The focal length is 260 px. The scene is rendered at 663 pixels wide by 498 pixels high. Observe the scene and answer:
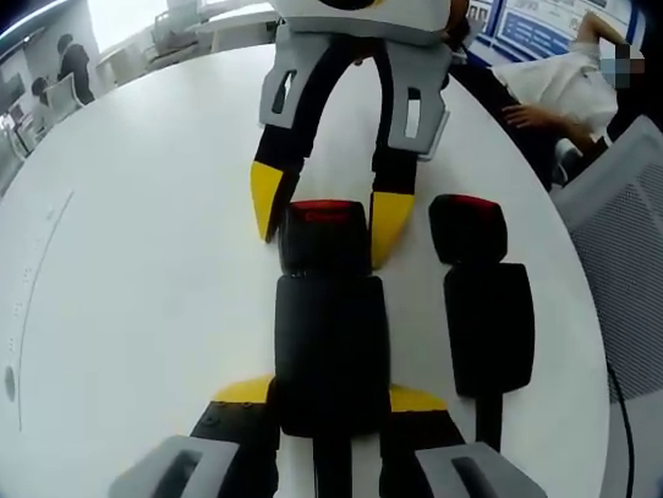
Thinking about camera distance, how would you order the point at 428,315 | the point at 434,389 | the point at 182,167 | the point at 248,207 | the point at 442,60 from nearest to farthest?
the point at 442,60, the point at 434,389, the point at 428,315, the point at 248,207, the point at 182,167

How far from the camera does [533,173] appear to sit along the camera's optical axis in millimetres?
235

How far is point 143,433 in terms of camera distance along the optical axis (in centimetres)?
9.4

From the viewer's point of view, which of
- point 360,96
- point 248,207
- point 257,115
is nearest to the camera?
point 248,207

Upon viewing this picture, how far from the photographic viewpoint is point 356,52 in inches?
4.92

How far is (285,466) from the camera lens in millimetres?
97

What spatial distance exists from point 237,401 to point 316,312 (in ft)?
0.170

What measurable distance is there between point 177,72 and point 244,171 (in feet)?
1.459

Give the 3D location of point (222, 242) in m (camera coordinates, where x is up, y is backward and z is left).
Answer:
(0.005, -0.166, 0.074)

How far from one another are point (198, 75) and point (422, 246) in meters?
0.484

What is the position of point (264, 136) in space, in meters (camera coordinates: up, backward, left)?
(0.065, -0.136, 0.038)

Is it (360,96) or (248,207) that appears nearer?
(248,207)

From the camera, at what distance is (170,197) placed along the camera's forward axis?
7.40 inches

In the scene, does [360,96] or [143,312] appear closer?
[143,312]

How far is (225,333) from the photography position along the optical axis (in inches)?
5.28

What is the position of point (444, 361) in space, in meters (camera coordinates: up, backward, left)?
(-0.064, -0.129, -0.066)

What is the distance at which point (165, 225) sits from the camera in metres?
0.173

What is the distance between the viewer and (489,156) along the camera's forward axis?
0.237m

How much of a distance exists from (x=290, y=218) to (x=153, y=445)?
16.3cm

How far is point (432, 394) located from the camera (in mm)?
119

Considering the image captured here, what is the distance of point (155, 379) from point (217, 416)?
0.269 ft
